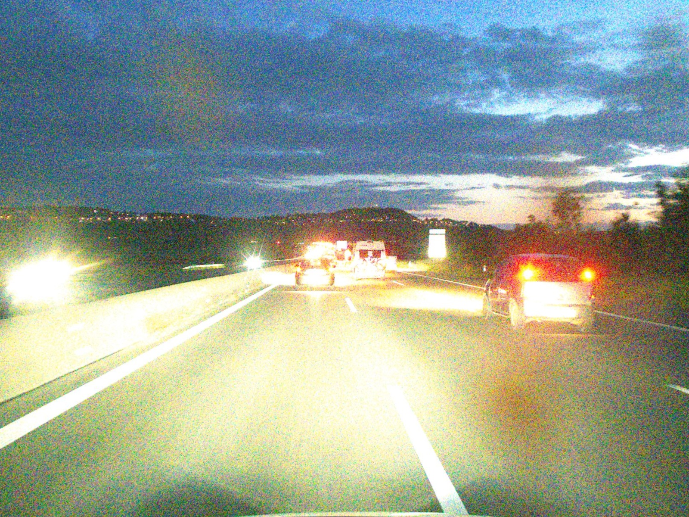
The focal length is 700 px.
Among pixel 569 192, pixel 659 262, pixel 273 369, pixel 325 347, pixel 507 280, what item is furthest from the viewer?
pixel 569 192

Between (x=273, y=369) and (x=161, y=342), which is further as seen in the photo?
(x=161, y=342)

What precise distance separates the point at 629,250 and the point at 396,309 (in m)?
23.5

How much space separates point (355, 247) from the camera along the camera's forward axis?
43707 mm

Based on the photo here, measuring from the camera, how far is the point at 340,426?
6.40 m

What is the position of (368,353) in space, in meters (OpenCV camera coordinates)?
(0.39, 1.48, 11.42)

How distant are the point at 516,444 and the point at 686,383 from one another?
4.08 meters

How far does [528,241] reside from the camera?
58.1 m

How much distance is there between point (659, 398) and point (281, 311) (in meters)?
13.1

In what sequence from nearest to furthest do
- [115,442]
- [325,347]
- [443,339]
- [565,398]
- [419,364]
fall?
[115,442] < [565,398] < [419,364] < [325,347] < [443,339]

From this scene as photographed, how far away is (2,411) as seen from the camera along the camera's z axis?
6851 mm

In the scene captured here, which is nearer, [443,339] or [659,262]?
[443,339]

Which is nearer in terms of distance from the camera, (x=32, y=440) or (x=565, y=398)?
(x=32, y=440)

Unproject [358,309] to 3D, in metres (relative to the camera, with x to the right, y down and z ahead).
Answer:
(0.41, 1.44, 20.61)

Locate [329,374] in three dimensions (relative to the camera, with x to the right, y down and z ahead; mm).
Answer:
(-203, 1460, 9207)

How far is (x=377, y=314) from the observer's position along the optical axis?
62.5ft

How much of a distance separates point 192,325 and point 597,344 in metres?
8.52

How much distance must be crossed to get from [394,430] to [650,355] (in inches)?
269

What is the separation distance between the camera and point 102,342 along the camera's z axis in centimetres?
1061

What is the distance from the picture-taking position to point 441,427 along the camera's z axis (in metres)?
6.42

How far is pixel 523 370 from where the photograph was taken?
9.70 meters

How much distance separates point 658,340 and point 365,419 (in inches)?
355

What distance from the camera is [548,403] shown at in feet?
24.6
